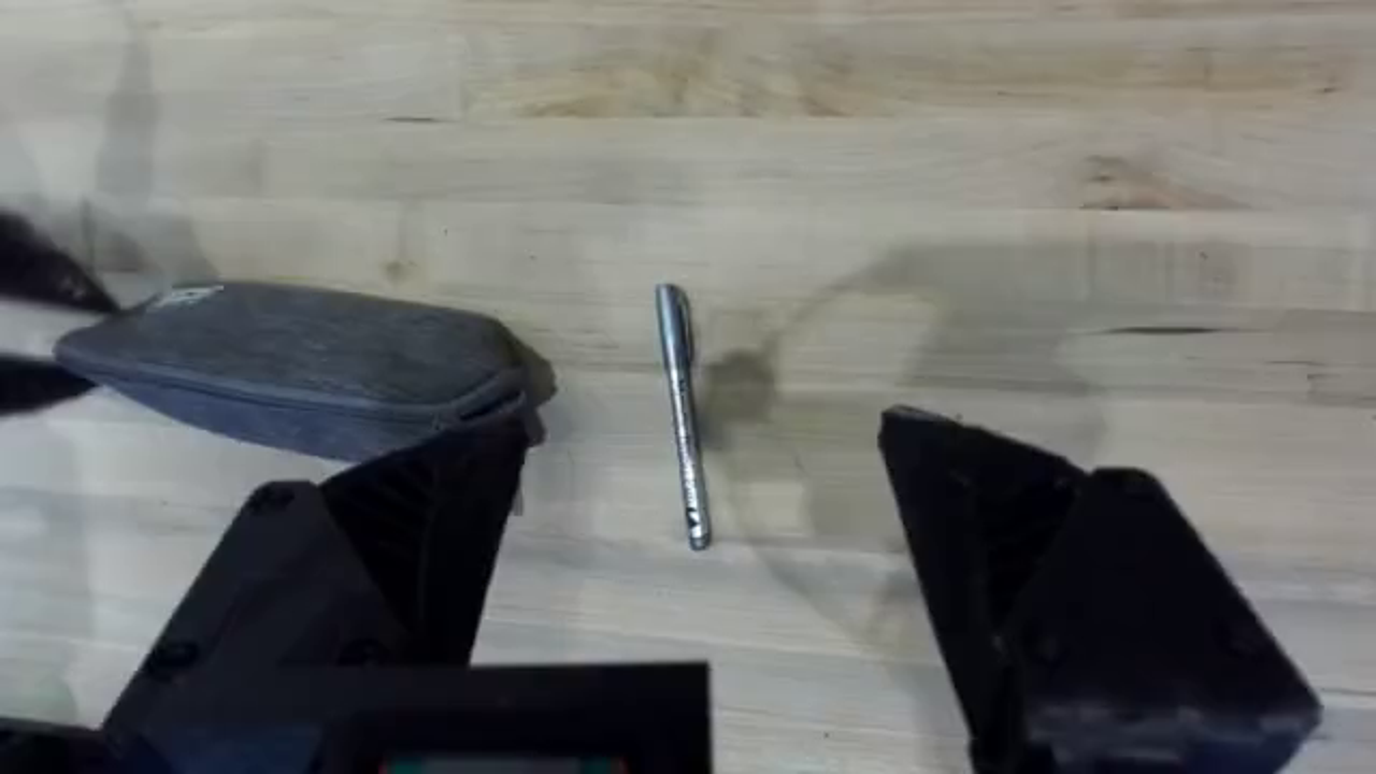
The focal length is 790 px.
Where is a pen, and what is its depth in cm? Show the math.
Pixel: (682, 413)
Endpoints: (671, 285), (700, 548)
Size in the image = √((700 − 671)² + (548 − 285)²) = 265 px
True size ≈ 14.0 cm
Distance from the camera = focal length × true size / size in the image = 790 × 14.0 / 265 = 41.7 cm
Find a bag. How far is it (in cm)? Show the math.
Pixel: (302, 370)
Endpoints: (69, 333), (524, 405)
Size in the image = √((524 − 69)² + (405 − 333)²) = 461 px
True size ≈ 22.4 cm
Distance from the camera = focal length × true size / size in the image = 790 × 22.4 / 461 = 38.4 cm
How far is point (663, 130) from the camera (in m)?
0.42
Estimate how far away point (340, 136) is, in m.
0.45
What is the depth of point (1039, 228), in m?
0.39
